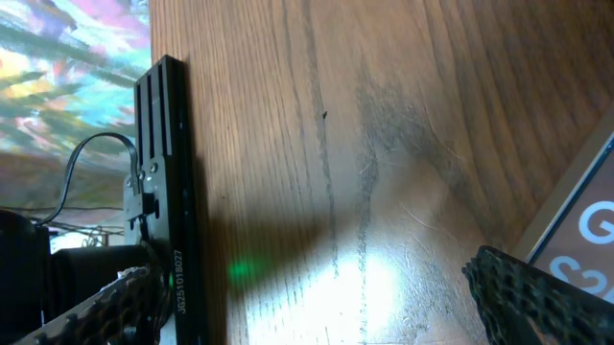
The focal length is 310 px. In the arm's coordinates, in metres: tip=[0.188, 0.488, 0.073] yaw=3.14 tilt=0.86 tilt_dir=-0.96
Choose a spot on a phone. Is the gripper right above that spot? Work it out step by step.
Phone: at (566, 245)
Where the gripper would land: (391, 270)
Gap right in the image ≈ 0.072 m
Gap up in the image ≈ 0.012 m
Image right, in the arm's axes = (cos(yaw), sin(yaw)) = (cos(3.14), sin(3.14)) = (-1.000, 0.002)
Image up, in the arm's axes = (-sin(yaw), cos(yaw)) = (-0.002, -1.000)
Move = gap right × image right + gap up × image up = 0.072 × (-1.000, 0.002) + 0.012 × (-0.002, -1.000) = (-0.072, -0.012) m
Target = tip + move = (0.188, 0.488) + (-0.072, -0.012) = (0.116, 0.476) m
Length of the move = √((-0.072)² + (-0.012)²) = 0.073 m
Lined up (within 0.02 m)? 0.073 ≥ 0.02, so no
